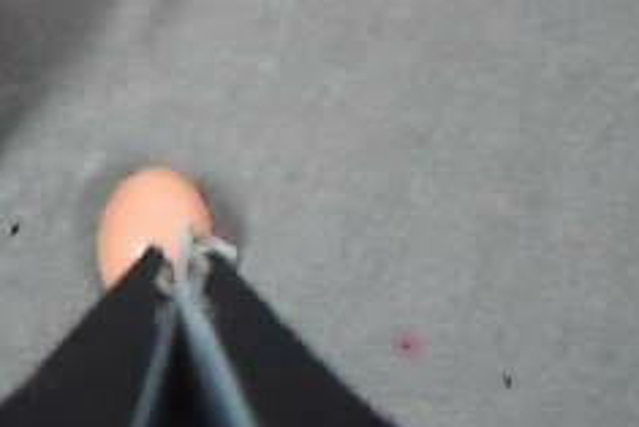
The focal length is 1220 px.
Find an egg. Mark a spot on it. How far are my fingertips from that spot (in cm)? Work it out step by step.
Where the fingertips would meet: pixel (191, 273), depth ≈ 13.4 cm
Egg: pixel (156, 205), depth ≈ 44.6 cm
Ahead = object depth − fingertip depth = 44.6 − 13.4 = 31.2 cm
Right of the fingertips ≈ -1.3 cm
Down from the fingertips ≈ 3.6 cm
Total distance = √(ahead² + right² + down²) = √(31.2² + (-1.3)² + 3.6²) = 31.4 cm
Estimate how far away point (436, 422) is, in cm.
42.8
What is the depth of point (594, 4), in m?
0.54
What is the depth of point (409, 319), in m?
0.45
